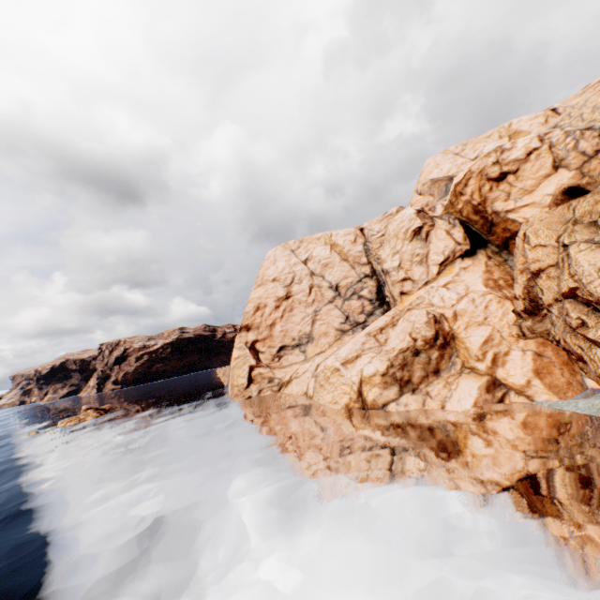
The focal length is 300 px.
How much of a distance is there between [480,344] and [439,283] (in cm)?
916

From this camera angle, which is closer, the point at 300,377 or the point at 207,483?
the point at 207,483

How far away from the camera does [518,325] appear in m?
27.0

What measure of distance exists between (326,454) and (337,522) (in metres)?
7.20

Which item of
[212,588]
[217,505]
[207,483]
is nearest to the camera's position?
[212,588]

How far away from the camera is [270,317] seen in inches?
2259

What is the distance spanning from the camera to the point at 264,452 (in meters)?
23.2

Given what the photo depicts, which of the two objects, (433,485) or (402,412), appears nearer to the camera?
(433,485)

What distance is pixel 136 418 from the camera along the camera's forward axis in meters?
44.8

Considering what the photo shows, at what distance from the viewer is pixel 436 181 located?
56.9 m

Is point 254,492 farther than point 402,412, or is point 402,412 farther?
point 402,412

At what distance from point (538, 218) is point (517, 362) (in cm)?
1231

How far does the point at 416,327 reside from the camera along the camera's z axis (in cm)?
3041

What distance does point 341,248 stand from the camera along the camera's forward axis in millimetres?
57688

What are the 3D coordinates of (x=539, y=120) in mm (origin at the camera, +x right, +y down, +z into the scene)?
(41494, -31100, 51969)

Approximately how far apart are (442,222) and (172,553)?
43.5m

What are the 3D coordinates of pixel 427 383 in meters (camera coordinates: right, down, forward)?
(11.78, 7.72, 27.61)

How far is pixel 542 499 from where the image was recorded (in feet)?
41.8

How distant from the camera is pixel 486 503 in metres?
13.1

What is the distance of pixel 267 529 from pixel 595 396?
2433 centimetres

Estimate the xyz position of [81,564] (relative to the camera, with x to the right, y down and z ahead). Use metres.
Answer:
(-10.40, 12.58, 14.25)

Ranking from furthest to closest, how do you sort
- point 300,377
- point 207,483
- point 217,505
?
point 300,377 > point 207,483 > point 217,505

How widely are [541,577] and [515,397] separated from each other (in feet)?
55.9
